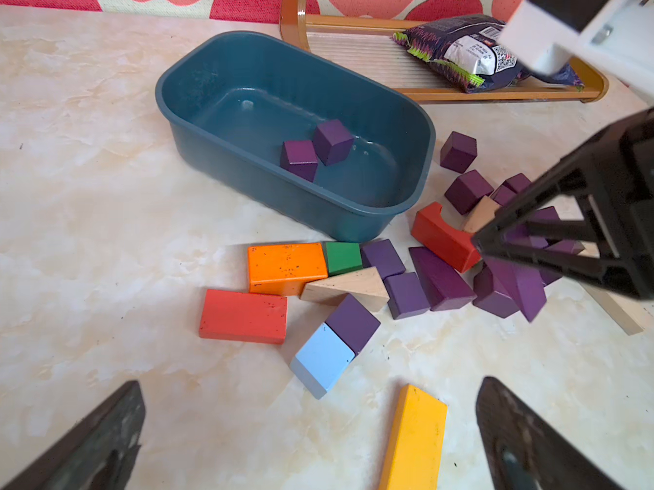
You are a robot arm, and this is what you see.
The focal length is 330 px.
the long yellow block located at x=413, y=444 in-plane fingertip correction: Right by 6.8 cm; down by 13.2 cm
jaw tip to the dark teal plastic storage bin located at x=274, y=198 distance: 20.2 cm
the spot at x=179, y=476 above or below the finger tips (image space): Below
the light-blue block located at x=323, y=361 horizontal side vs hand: Right
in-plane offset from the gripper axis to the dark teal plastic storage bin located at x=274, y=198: Left by 2.8 cm; down by 3.4 cm
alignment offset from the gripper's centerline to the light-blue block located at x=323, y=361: Right by 1.1 cm; down by 9.1 cm
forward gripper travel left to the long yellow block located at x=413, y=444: 6.0 cm
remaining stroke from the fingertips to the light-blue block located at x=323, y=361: 8.5 cm
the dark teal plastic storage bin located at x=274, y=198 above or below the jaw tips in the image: Above
